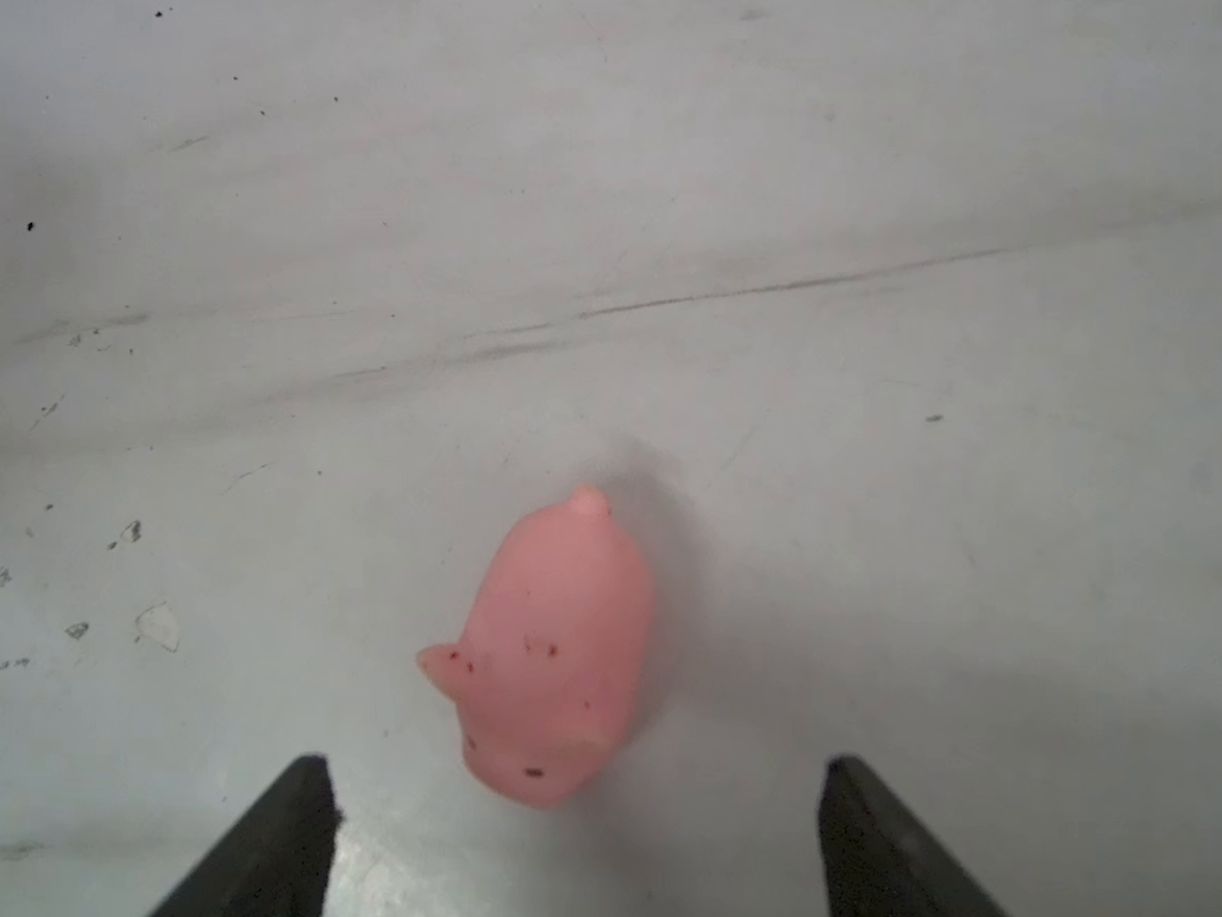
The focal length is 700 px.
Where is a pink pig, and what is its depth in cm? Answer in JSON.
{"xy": [537, 674], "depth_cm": 10.8}
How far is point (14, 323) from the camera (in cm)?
20.0
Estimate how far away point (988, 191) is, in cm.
13.9
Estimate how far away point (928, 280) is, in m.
0.14
